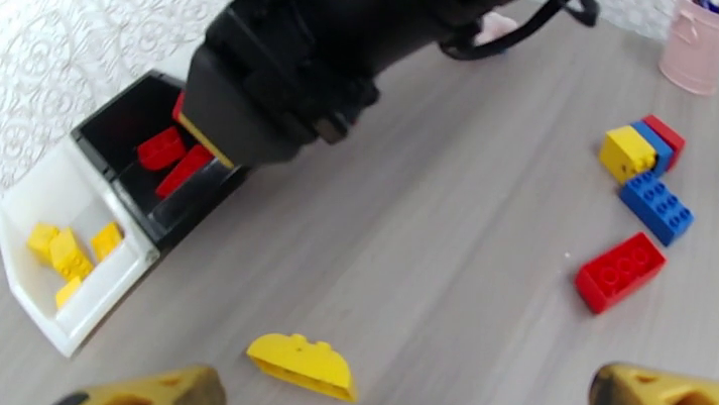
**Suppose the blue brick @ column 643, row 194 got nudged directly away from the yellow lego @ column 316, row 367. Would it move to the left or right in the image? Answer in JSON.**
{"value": "right"}

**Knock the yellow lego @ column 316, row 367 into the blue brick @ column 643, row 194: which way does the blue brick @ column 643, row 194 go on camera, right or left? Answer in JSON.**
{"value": "right"}

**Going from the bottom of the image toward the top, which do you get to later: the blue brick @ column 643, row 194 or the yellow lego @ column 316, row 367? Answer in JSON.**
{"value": "the blue brick"}

